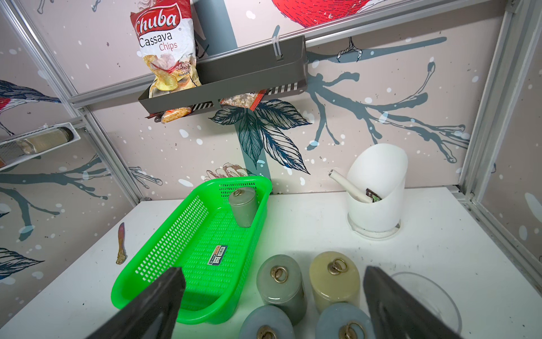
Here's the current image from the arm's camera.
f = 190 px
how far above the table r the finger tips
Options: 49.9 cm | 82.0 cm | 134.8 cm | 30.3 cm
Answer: 30.3 cm
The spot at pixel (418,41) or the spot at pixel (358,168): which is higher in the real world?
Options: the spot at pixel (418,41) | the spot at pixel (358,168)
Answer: the spot at pixel (418,41)
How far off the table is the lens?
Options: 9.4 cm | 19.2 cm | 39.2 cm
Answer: 39.2 cm
